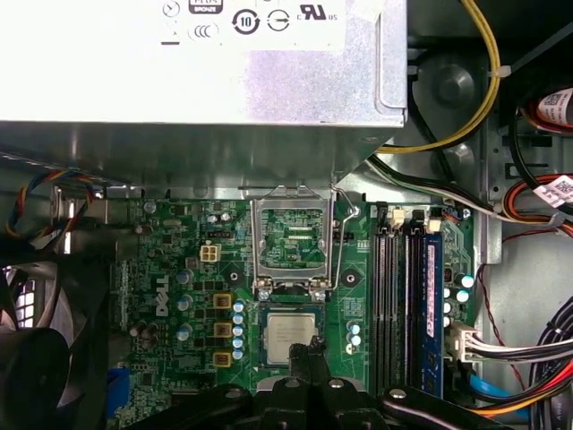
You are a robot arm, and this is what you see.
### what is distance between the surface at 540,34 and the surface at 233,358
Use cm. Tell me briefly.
Looks like 27.5 cm.

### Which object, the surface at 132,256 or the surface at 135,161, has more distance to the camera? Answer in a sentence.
The surface at 132,256 is further away.

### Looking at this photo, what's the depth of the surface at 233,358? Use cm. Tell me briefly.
Around 22.5 cm.

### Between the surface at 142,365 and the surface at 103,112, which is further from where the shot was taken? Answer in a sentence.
The surface at 142,365 is further away.

